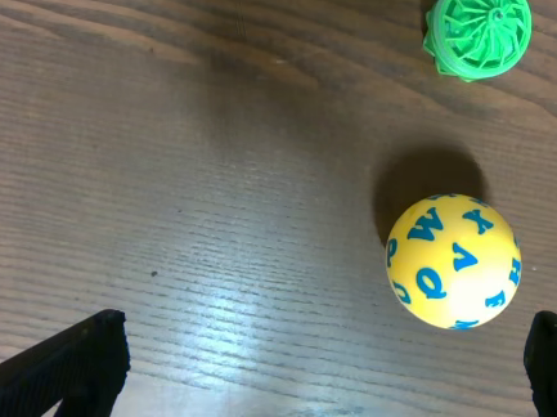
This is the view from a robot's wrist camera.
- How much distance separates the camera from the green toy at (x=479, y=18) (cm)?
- 20.5cm.
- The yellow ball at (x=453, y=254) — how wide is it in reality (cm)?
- 6.1cm.
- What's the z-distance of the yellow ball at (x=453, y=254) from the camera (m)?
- 0.182m.
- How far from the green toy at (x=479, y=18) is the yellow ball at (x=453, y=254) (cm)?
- 11.7cm.
